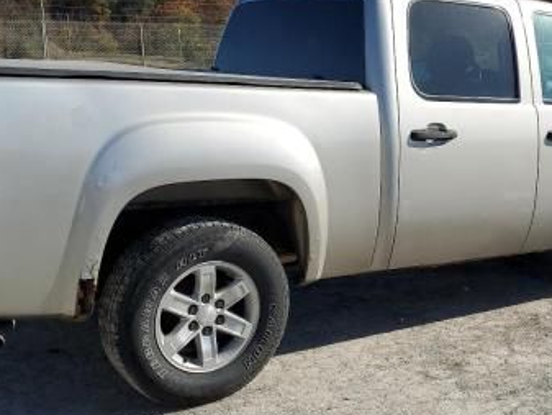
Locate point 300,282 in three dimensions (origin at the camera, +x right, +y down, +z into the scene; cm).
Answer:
(12, 37, 416)

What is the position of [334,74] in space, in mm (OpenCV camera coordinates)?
(305, -684, 4348)

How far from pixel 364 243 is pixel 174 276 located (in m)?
1.01

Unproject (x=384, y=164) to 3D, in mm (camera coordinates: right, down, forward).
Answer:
(522, -206, 4070)

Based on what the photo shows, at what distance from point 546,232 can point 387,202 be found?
3.98 feet

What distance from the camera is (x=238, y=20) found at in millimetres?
5256

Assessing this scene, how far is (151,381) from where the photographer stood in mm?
3658

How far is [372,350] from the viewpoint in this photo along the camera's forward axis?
460 cm

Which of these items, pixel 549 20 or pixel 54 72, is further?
pixel 549 20

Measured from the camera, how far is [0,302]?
3.39 meters

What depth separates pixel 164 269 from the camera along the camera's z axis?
11.8 feet

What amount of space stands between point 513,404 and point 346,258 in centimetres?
103

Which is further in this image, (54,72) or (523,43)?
(523,43)

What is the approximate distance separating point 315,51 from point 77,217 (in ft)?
5.69

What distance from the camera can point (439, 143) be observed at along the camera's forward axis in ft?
13.8

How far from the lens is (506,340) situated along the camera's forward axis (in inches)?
185

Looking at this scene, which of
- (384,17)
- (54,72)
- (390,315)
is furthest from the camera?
(390,315)

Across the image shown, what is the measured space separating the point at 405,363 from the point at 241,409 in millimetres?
976

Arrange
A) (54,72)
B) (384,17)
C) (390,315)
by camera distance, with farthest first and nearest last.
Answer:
1. (390,315)
2. (384,17)
3. (54,72)

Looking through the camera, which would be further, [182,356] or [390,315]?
[390,315]

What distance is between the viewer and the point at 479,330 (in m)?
4.88

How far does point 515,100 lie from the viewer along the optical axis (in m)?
4.58

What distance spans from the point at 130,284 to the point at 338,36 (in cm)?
172
